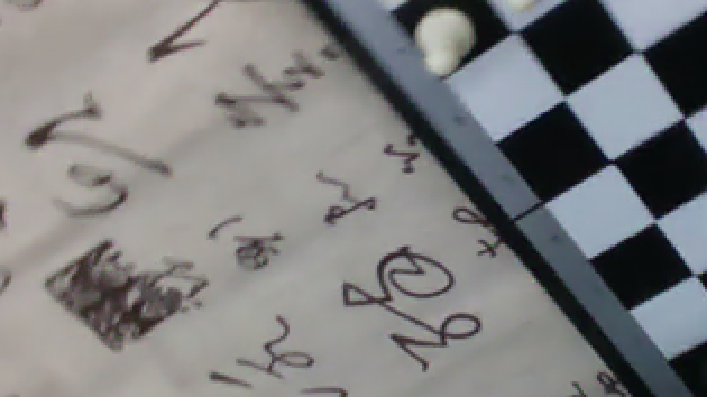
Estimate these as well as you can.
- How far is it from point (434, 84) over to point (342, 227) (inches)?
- 2.4 in
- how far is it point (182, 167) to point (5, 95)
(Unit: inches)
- 1.9 in
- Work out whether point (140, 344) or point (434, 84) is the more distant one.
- Point (140, 344)
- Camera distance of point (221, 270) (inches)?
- 12.4 in
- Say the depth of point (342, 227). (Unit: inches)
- 11.9 in
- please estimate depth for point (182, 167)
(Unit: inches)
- 11.6 in
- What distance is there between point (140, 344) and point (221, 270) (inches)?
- 1.6 in
